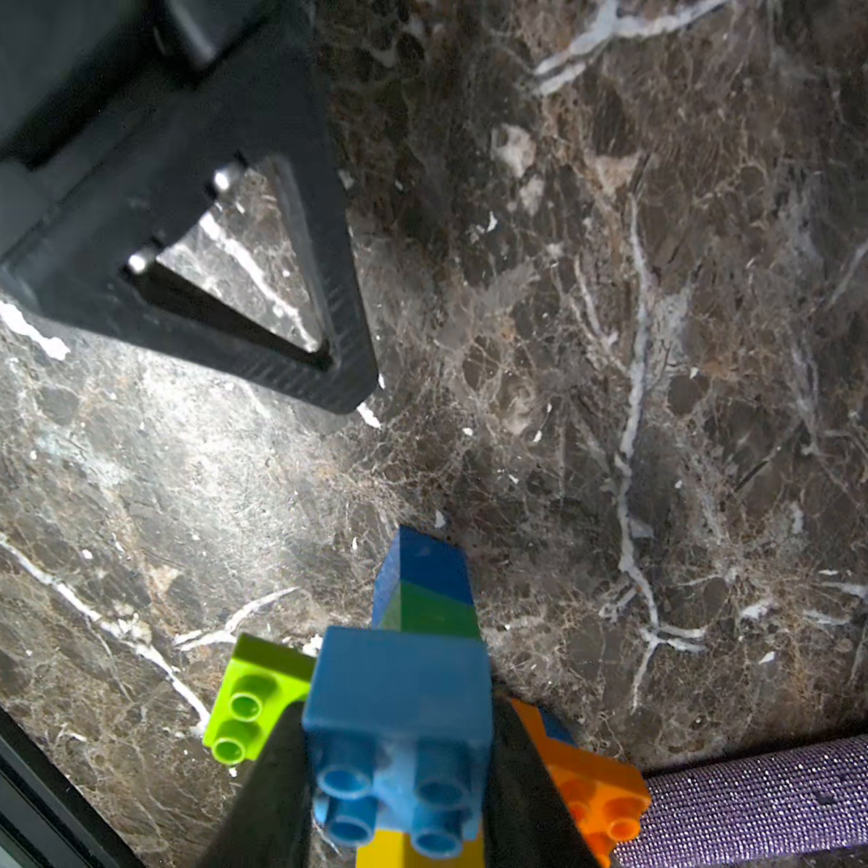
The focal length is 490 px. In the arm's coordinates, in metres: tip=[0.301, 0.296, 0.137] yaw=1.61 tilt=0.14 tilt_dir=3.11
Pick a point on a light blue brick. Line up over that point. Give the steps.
Light blue brick: pixel (399, 721)
Going straight down, the gripper lands at: (392, 724)
Offset right in the image ≈ 0.001 m
Offset up in the image ≈ 0.013 m
Image right, in the arm's axes = (cos(yaw), sin(yaw)) = (cos(1.61), sin(1.61)) = (-0.039, 0.999)
Image up, in the arm's axes = (-sin(yaw), cos(yaw)) = (-0.999, -0.039)
Move = offset right × image right + offset up × image up = 0.001 × (-0.039, 0.999) + 0.013 × (-0.999, -0.039) = (-0.013, 0.000) m
Target = tip + move = (0.301, 0.296) + (-0.013, 0.000) = (0.288, 0.296) m
Distance to move = √((-0.013)² + 0.000²) = 0.013 m
Lined up already (within 0.02 m)? 0.013 < 0.02, so yes
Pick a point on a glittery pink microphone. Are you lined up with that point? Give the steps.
Glittery pink microphone: pixel (828, 783)
Going straight down, the gripper lands at: (392, 724)
Offset right in the image ≈ 0.215 m
Offset up in the image ≈ -0.140 m
Image right, in the arm's axes = (cos(yaw), sin(yaw)) = (cos(1.61), sin(1.61)) = (-0.039, 0.999)
Image up, in the arm's axes = (-sin(yaw), cos(yaw)) = (-0.999, -0.039)
Move = offset right × image right + offset up × image up = 0.215 × (-0.039, 0.999) + (-0.140) × (-0.999, -0.039) = (0.131, 0.220) m
Target = tip + move = (0.301, 0.296) + (0.131, 0.220) = (0.432, 0.516) m
Distance to move = √(0.131² + 0.220²) = 0.256 m
Lined up (within 0.02 m)? 0.256 ≥ 0.02, so no
